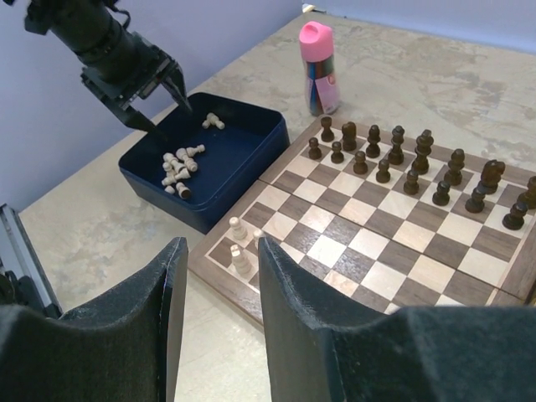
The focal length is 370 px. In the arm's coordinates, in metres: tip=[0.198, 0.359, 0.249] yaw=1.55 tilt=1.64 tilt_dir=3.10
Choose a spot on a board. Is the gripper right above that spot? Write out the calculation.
Board: at (403, 251)
Spot straight below the gripper: (304, 401)
Error right in the picture ≈ 0.117 m
Error up in the picture ≈ 0.115 m
Picture right, in the arm's axes = (cos(yaw), sin(yaw)) = (cos(1.55), sin(1.55)) = (0.021, 1.000)
Picture up, in the arm's axes = (-sin(yaw), cos(yaw)) = (-1.000, 0.021)
Move = error right * picture right + error up * picture up = 0.117 * (0.021, 1.000) + 0.115 * (-1.000, 0.021) = (-0.113, 0.119) m
New position = tip + move = (0.198, 0.359) + (-0.113, 0.119) = (0.085, 0.478) m
Length of the move = sqrt((-0.113)^2 + 0.119^2) = 0.164 m
Lined up (within 0.02 m)? 0.164 >= 0.02, so no
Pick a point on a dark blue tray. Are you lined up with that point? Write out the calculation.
Dark blue tray: at (228, 159)
Spot straight below the gripper: (304, 401)
Error right in the picture ≈ -0.063 m
Error up in the picture ≈ 0.329 m
Picture right, in the arm's axes = (cos(yaw), sin(yaw)) = (cos(1.55), sin(1.55)) = (0.021, 1.000)
Picture up, in the arm's axes = (-sin(yaw), cos(yaw)) = (-1.000, 0.021)
Move = error right * picture right + error up * picture up = -0.063 * (0.021, 1.000) + 0.329 * (-1.000, 0.021) = (-0.330, -0.056) m
New position = tip + move = (0.198, 0.359) + (-0.330, -0.056) = (-0.132, 0.303) m
Length of the move = sqrt((-0.330)^2 + (-0.056)^2) = 0.335 m
Lined up (within 0.02 m)? 0.335 >= 0.02, so no
